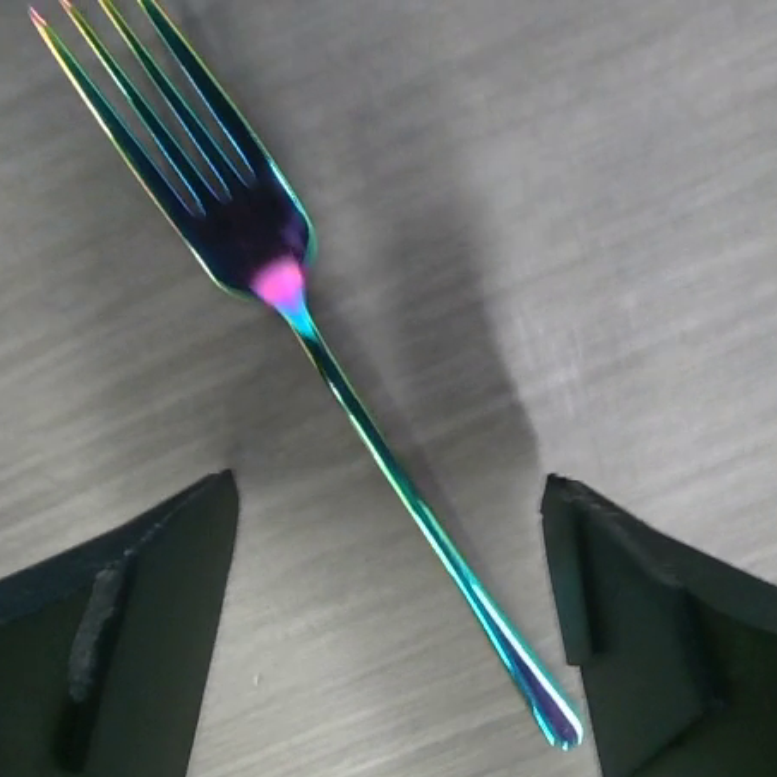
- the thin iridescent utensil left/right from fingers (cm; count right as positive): -3.2
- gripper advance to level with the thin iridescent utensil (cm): 3.4
